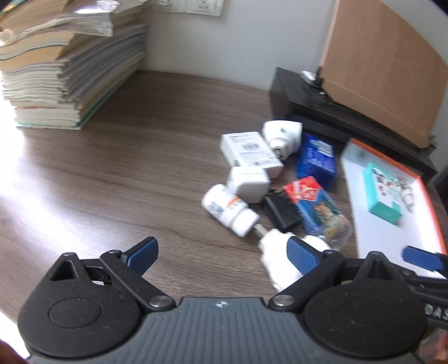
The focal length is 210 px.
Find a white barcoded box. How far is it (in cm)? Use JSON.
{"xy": [249, 151], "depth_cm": 28.2}
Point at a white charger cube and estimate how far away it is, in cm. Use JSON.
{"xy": [248, 183], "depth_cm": 22.8}
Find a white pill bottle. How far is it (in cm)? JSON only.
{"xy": [228, 210], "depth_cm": 21.4}
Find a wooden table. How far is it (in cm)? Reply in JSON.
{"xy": [111, 174], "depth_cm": 24.9}
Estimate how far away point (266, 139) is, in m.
0.308
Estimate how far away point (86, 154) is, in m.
0.261
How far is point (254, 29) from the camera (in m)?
0.378
